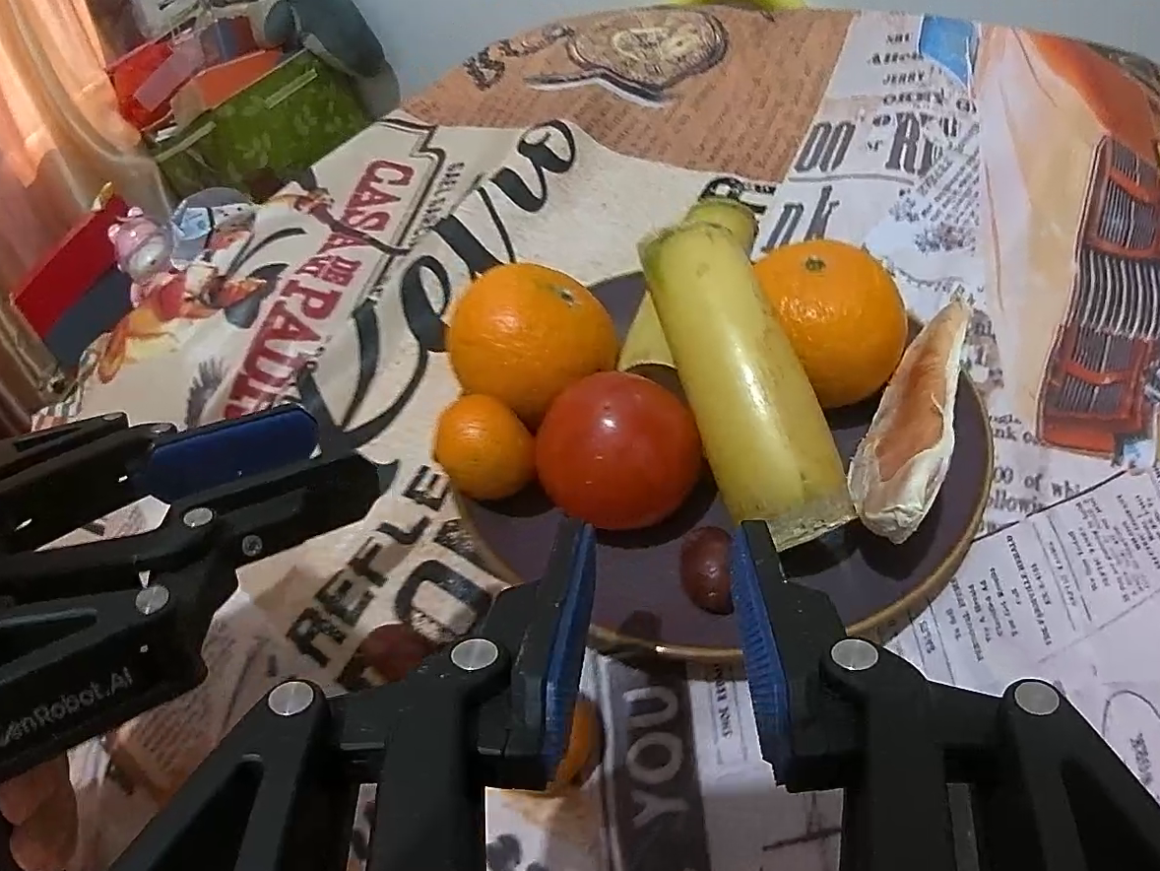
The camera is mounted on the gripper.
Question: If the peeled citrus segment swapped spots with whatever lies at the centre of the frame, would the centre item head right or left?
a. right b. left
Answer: a

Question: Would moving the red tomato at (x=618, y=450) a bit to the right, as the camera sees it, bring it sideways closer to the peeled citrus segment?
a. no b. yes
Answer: b

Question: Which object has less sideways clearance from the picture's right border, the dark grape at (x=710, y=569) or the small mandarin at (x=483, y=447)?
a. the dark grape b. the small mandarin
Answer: a

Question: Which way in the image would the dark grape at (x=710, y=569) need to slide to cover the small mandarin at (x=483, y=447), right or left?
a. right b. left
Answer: b

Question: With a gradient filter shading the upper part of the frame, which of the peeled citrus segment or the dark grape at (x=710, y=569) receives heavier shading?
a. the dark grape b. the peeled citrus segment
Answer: b

